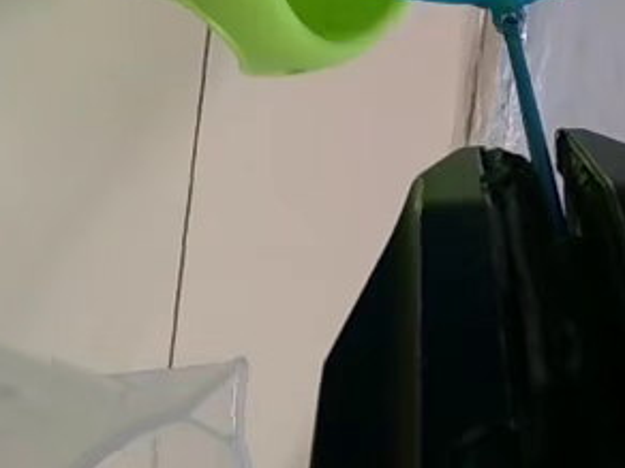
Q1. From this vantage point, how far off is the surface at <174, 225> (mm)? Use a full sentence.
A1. Relative to the camera, the surface at <174, 225> sits at a depth of 347 mm.

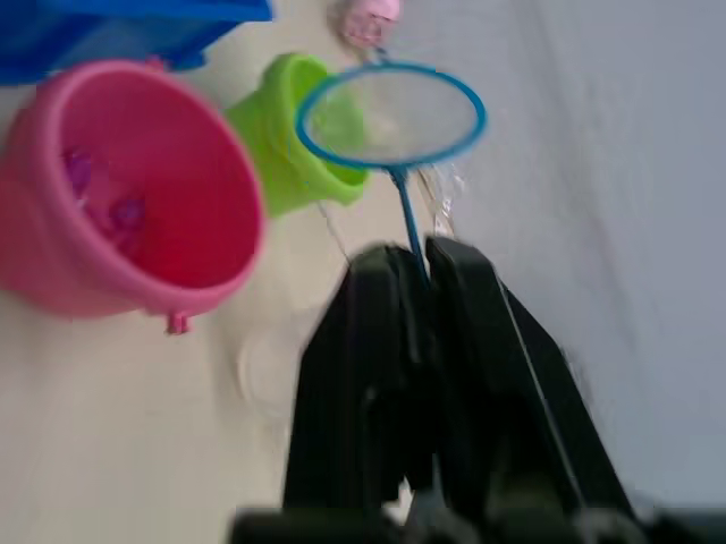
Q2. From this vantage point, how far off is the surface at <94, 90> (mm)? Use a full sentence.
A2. Relative to the camera, the surface at <94, 90> sits at a depth of 190 mm.

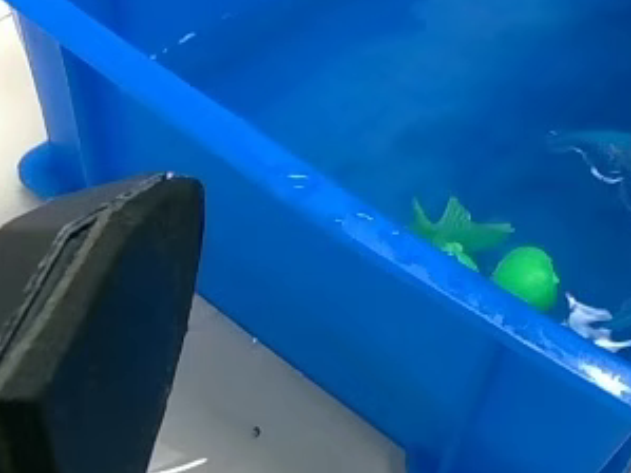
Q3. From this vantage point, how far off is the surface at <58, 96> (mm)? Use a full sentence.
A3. Relative to the camera, the surface at <58, 96> sits at a depth of 218 mm.

